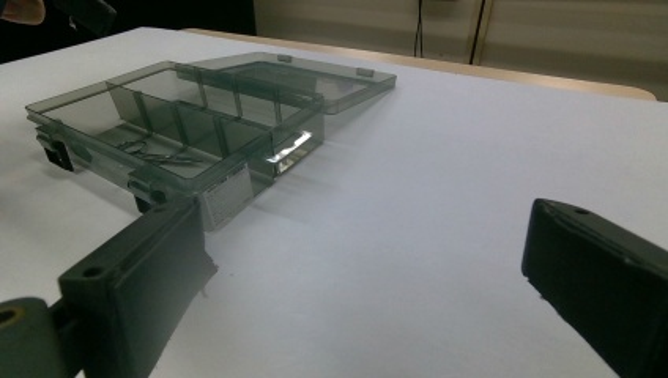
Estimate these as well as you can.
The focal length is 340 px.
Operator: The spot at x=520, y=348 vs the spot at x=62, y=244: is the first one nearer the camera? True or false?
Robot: true
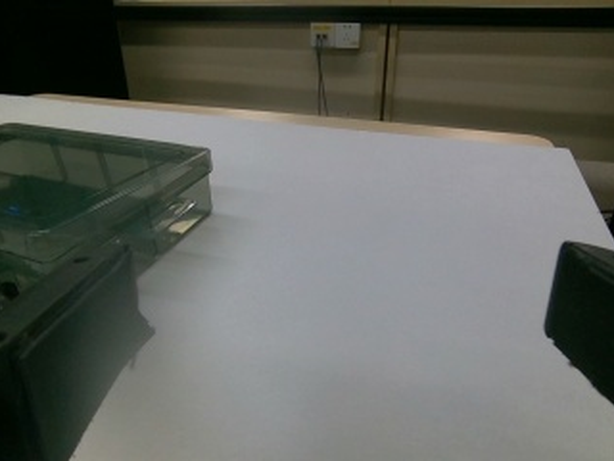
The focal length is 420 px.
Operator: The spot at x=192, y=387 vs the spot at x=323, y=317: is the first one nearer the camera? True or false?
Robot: true
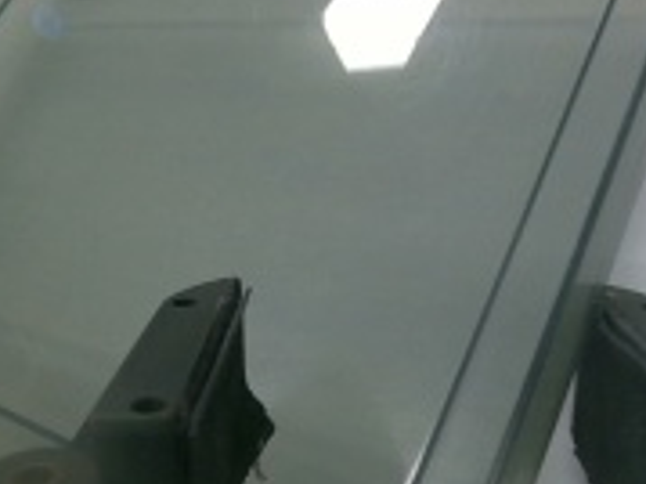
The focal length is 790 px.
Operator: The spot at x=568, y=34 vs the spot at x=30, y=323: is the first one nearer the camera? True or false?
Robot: true
